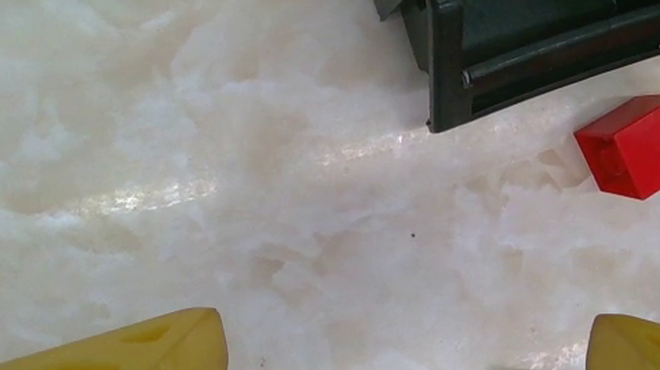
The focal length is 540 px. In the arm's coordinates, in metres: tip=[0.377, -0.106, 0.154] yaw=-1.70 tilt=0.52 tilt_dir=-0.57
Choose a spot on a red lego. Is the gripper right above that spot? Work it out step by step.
Red lego: at (649, 140)
Where the gripper would land: (327, 226)
Gap right in the image: about 0.130 m
Gap up in the image: about 0.037 m
Image right, in the arm's axes = (cos(yaw), sin(yaw)) = (cos(-1.70), sin(-1.70)) = (-0.129, -0.992)
Image up, in the arm's axes = (-sin(yaw), cos(yaw)) = (0.992, -0.129)
Move = gap right * image right + gap up * image up = 0.130 * (-0.129, -0.992) + 0.037 * (0.992, -0.129) = (0.020, -0.134) m
Target = tip + move = (0.377, -0.106) + (0.020, -0.134) = (0.397, -0.240) m
Length of the move = sqrt(0.020^2 + (-0.134)^2) = 0.135 m
Lined up (within 0.02 m)? 0.135 >= 0.02, so no
